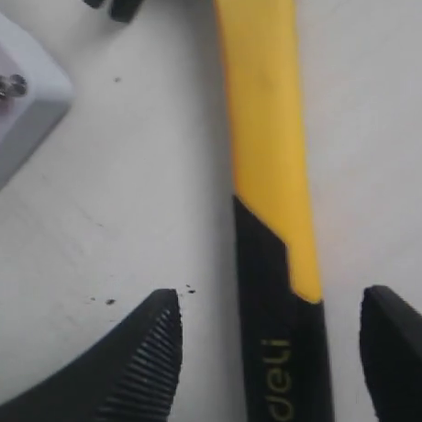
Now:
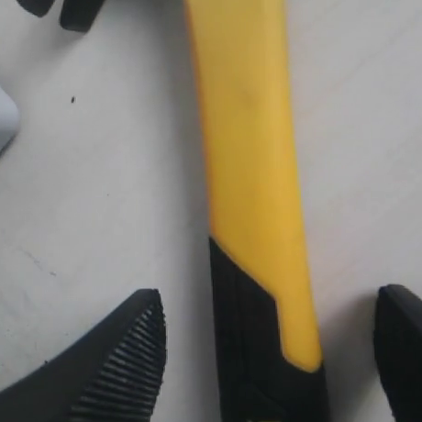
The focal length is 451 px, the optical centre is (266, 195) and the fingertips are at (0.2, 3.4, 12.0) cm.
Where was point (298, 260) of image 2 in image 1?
[304, 216]
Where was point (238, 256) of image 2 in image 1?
[256, 209]
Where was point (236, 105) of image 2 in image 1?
[255, 88]
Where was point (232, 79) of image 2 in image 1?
[253, 66]
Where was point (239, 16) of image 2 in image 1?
[259, 16]
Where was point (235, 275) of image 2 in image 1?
[255, 226]
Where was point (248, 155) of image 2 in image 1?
[265, 128]
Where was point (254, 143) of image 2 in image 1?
[270, 119]
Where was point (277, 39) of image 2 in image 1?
[290, 36]
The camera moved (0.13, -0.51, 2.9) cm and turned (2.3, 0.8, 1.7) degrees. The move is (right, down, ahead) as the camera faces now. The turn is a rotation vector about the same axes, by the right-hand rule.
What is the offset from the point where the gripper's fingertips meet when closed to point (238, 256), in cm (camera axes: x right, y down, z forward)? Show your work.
Same point in image 1: (256, 209)
Lens distortion: small
Corrected for the turn = (256, 209) rotated by (-2.3, -0.8, -1.7) degrees = (250, 228)
Parallax in y = 228 − 256 = -28 px
Pixels from centre = 228 − 195 = 33 px
Depth = (focal length × move down − pixels from centre × move ahead) ÷ parallax = (451 × (-0.51) − 33 × 2.9) ÷ (-28) = (-230.01 − 95.7) ÷ (-28) = -325.71 ÷ (-28) = 11.6 cm
Right of the camera = (x − centre x) × depth ÷ focal length = (238 − 266) × 11.6 ÷ 451 = -0.7 cm
Down from the camera = (y − centre y) × depth ÷ focal length = (256 − 195) × 11.6 ÷ 451 = 1.6 cm
Offset = (right, down, depth) − fingertips = (-0.7, 1.6, 11.6) − (0.2, 3.4, 12.0) = (-0.9, -1.8, -0.4) cm
Is that point where the fingertips would close? maybe
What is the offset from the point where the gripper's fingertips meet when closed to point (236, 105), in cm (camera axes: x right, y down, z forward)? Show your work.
Same point in image 1: (255, 88)
Lens distortion: small
Corrected for the turn = (255, 88) rotated by (-2.3, -0.8, -1.7) degrees = (246, 107)
Parallax in x = 246 − 236 = 10 px
Pixels from centre = 246 − 266 = -20 px
Depth = (focal length × move right − pixels from centre × move ahead) ÷ parallax = (451 × 0.13 − (-20) × 2.9) ÷ 10 = (58.63 − (-58)) ÷ 10 = 116.63 ÷ 10 = 11.7 cm
Right of the camera = (x − centre x) × depth ÷ focal length = (236 − 266) × 11.7 ÷ 451 = -0.8 cm
Down from the camera = (y − centre y) × depth ÷ focal length = (105 − 195) × 11.7 ÷ 451 = -2.3 cm
Offset = (right, down, depth) − fingertips = (-0.8, -2.3, 11.7) − (0.2, 3.4, 12.0) = (-1.0, -5.7, -0.3) cm
Is that point where the fingertips would close? no
